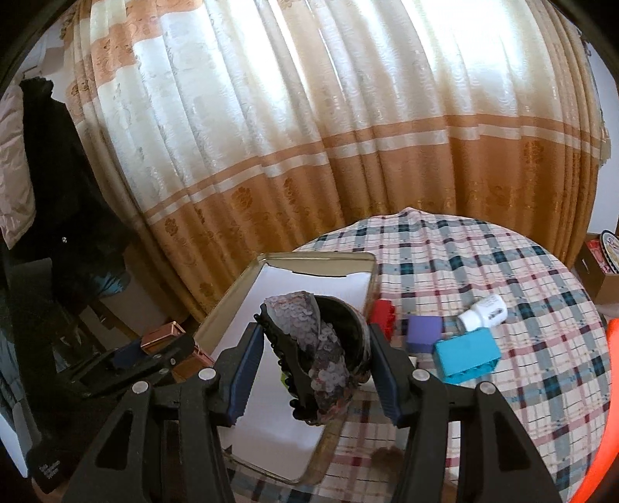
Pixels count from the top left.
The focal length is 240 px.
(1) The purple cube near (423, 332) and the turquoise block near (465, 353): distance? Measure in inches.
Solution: Around 2.3 inches.
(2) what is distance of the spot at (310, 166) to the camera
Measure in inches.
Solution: Around 24.4 inches.
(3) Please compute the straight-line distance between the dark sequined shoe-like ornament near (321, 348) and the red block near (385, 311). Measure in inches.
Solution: Around 6.9 inches.
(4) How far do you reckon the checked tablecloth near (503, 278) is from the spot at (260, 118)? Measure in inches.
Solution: Around 25.2 inches.
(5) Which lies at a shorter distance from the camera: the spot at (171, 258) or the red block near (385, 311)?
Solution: The red block near (385, 311).
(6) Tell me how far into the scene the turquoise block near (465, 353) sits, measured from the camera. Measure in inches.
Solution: Around 7.0 inches.
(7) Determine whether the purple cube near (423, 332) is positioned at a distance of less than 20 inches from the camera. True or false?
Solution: True.
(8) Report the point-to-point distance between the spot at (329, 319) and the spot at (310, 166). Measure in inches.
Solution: Around 23.3 inches.
